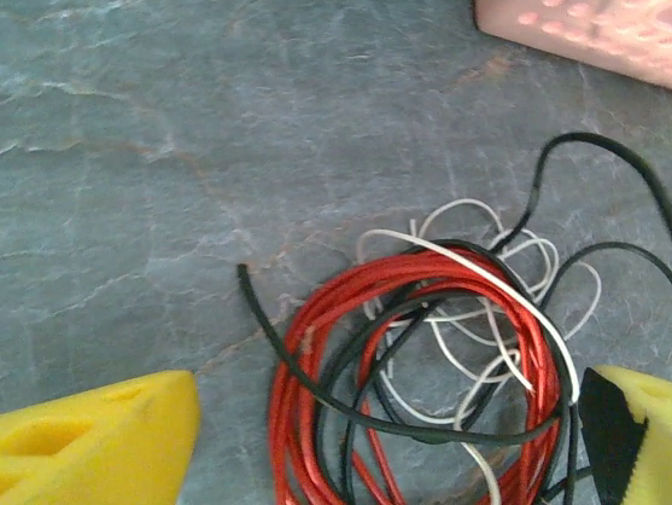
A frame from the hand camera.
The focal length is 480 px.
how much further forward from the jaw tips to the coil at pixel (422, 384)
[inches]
2.7 inches.
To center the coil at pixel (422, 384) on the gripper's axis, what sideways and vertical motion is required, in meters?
0.014 meters to the right; 0.068 meters down.
